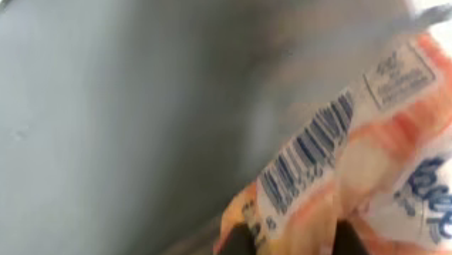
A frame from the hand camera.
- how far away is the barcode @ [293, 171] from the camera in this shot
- Around 88 mm.
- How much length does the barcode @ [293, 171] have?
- 24 mm or so.
